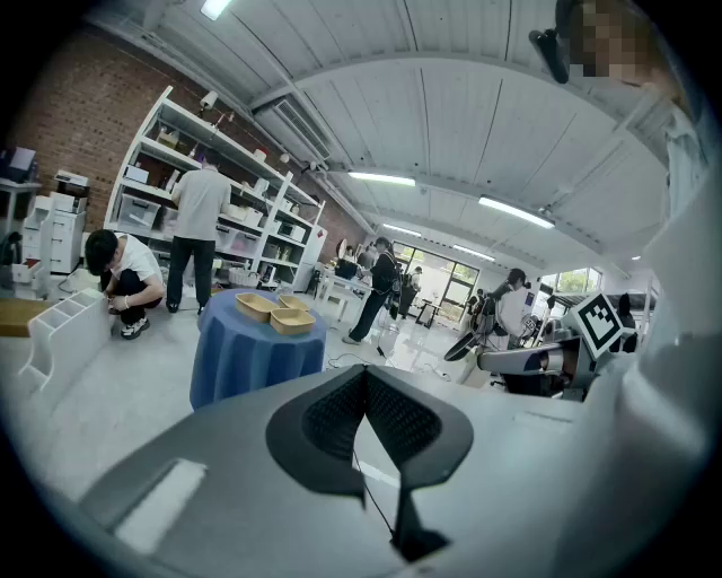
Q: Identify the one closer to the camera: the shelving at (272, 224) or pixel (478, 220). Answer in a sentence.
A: Between the shelving at (272, 224) and pixel (478, 220), the one closer to the camera is the shelving at (272, 224).
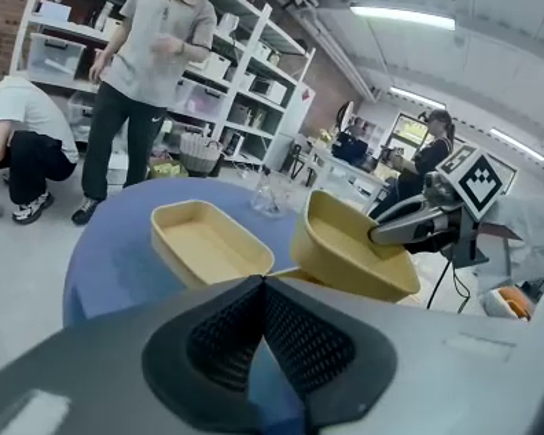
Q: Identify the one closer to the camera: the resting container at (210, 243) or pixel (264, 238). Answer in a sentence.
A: Between the resting container at (210, 243) and pixel (264, 238), the one closer to the camera is the resting container at (210, 243).
